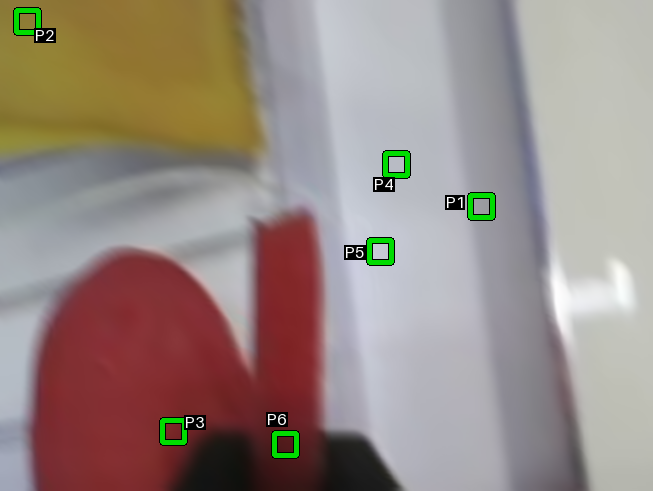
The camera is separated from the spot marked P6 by 102 mm.
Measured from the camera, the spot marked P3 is 213 mm away.
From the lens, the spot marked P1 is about 240 mm away.
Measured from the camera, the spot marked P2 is 207 mm away.
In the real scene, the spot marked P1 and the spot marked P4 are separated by 24 mm, point to point.
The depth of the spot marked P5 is 249 mm.
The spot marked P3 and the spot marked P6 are 116 mm apart.
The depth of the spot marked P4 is 249 mm.
